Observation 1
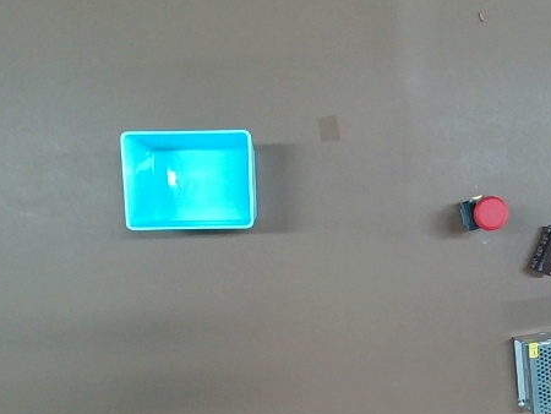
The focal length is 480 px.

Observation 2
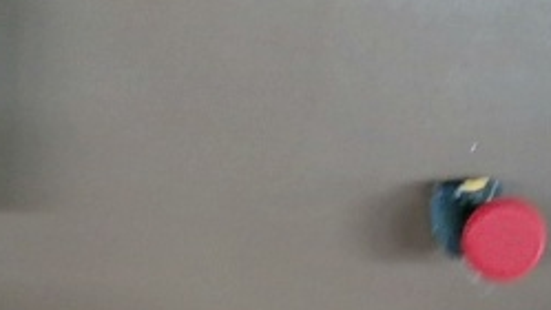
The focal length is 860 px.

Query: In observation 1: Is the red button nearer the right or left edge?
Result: right
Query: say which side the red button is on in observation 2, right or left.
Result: right
